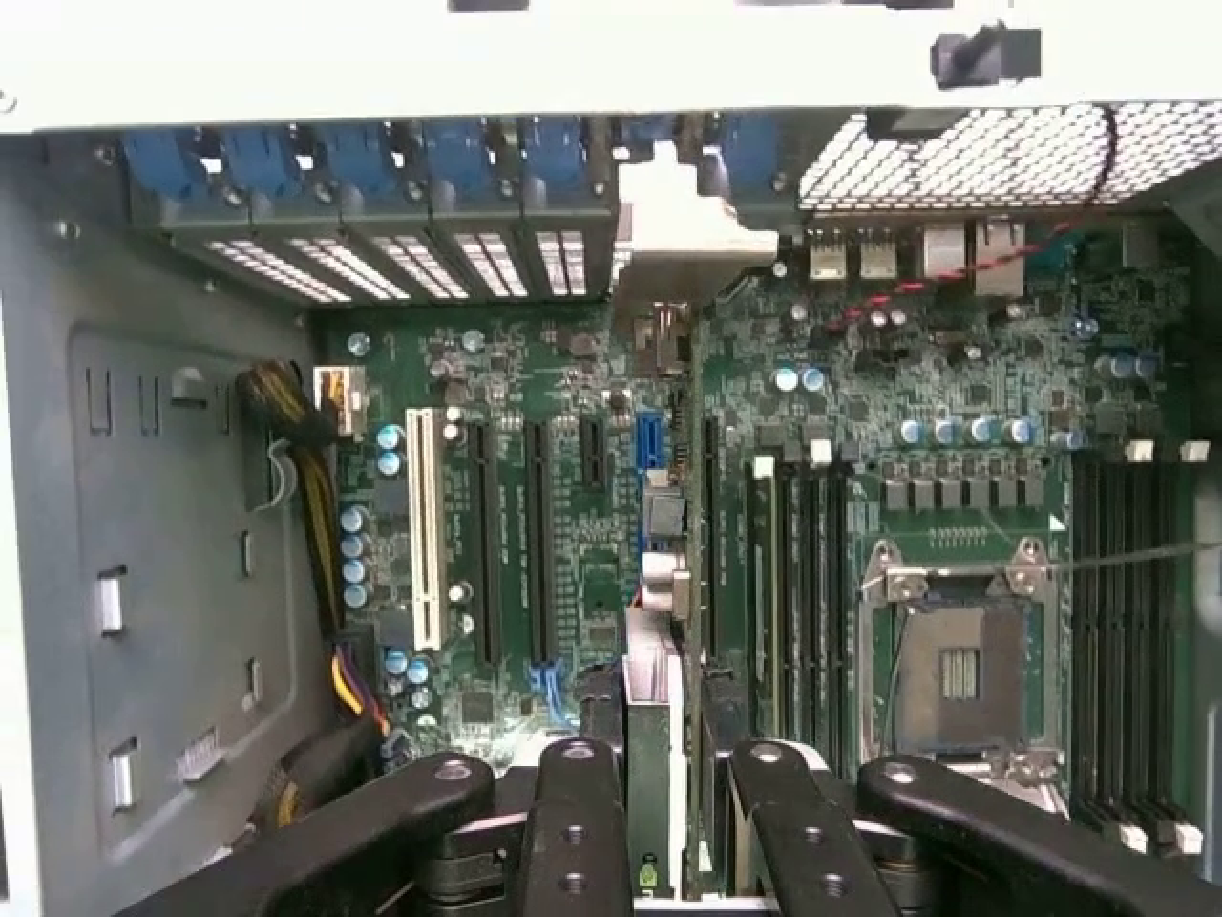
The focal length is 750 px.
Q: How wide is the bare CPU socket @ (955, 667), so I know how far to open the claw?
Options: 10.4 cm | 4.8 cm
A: 4.8 cm
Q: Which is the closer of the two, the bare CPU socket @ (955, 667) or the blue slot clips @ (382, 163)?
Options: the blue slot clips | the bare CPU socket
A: the blue slot clips
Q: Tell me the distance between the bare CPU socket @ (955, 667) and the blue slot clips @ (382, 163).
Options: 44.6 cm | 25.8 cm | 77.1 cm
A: 25.8 cm
